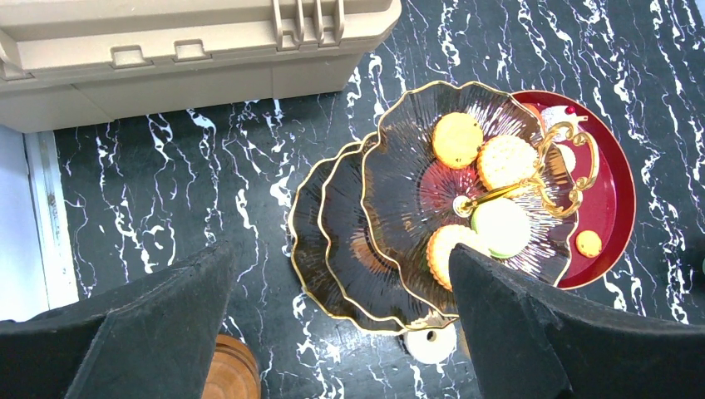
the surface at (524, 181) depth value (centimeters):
25.7
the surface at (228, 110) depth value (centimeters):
48.6
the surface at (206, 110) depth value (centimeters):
48.1
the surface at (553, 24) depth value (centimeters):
61.2
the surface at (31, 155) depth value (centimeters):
44.5
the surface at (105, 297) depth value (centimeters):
8.6
